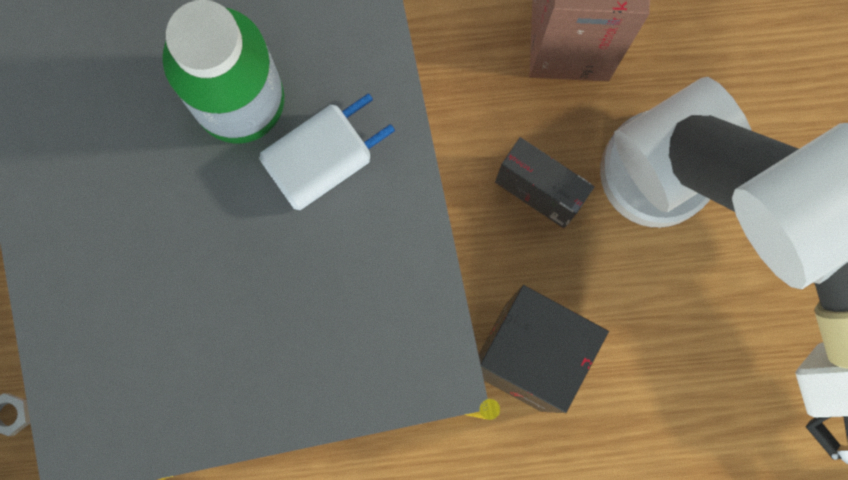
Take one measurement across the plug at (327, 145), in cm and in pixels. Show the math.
True size ≈ 3.3 cm
Edge pixels: (310, 119), (348, 175)
Apparent size = √((348 - 310)² + (175 - 119)²) = 68 px
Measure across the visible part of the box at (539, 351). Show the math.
True size ≈ 7.6 cm
Edge pixels: (493, 327), (585, 376)
Apparent size = √((585 - 493)² + (376 - 327)²) = 104 px
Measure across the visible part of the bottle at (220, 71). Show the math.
True size ≈ 4.4 cm
Edge pixels: (183, 100), (263, 40)
Apparent size = √((263 - 183)² + (100 - 40)²) = 100 px
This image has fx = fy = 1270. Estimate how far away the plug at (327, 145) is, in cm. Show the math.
Depth = focal length · true size / apparent size = 1270 · 3.3 / 68 = 61.6 cm
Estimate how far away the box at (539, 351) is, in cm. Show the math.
Depth = focal length · true size / apparent size = 1270 · 7.6 / 104 = 92.8 cm
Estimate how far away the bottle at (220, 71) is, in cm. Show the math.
Depth = focal length · true size / apparent size = 1270 · 4.4 / 100 = 55.9 cm
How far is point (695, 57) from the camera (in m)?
1.163
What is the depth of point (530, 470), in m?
1.115
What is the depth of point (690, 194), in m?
1.014
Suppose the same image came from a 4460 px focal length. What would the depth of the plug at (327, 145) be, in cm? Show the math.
Depth = focal length · true size / apparent size = 4460 · 3.3 / 68 = 216.4 cm
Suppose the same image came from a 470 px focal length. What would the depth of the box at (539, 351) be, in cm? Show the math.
Depth = focal length · true size / apparent size = 470 · 7.6 / 104 = 34.3 cm
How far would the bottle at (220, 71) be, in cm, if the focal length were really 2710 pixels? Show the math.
Depth = focal length · true size / apparent size = 2710 · 4.4 / 100 = 119.2 cm
